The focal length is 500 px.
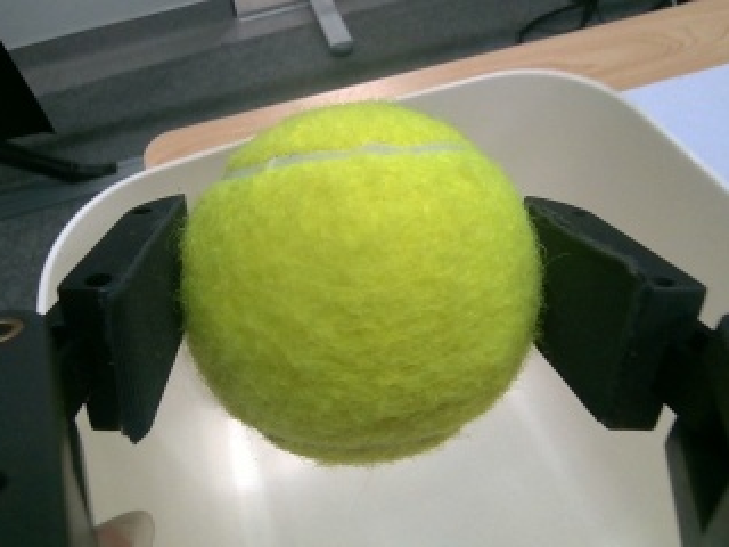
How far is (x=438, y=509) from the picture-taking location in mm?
228

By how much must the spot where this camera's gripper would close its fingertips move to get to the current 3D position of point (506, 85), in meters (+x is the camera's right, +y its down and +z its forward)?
(0.052, -0.058, 0.061)

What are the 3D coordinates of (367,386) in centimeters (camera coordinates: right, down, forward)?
(0.0, 1.8, 8.1)

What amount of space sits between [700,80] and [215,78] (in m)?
1.327

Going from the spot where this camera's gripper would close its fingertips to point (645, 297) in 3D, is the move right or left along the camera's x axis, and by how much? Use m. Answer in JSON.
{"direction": "right", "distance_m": 0.048}

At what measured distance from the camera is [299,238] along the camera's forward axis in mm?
79

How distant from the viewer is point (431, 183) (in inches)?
3.25

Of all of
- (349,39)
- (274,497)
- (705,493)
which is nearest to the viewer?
(705,493)

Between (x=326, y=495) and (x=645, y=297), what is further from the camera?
(x=326, y=495)

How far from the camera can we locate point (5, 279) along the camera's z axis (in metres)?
1.055

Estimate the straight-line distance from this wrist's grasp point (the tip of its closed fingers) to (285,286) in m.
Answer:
0.030

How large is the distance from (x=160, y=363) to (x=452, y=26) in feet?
5.631

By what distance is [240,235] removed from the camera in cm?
8.3

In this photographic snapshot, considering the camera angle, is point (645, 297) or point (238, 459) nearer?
point (645, 297)

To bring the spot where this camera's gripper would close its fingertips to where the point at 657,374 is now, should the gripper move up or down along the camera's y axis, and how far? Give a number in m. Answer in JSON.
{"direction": "down", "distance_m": 0.021}

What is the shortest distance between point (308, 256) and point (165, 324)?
1.32 inches

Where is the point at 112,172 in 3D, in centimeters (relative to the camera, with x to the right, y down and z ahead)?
(-66.0, -26.6, 123.7)

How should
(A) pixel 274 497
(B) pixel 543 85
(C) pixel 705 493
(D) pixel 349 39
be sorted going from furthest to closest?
(D) pixel 349 39
(A) pixel 274 497
(B) pixel 543 85
(C) pixel 705 493

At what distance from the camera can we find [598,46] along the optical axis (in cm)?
44.2

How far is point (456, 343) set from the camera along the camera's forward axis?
83 mm

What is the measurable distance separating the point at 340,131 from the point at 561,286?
0.171 feet

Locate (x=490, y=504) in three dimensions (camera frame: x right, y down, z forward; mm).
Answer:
(57, 105, 230)

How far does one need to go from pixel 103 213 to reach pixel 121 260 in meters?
0.072

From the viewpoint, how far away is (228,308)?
85mm

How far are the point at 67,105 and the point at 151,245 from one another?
1.609 m

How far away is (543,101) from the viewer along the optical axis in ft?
0.558
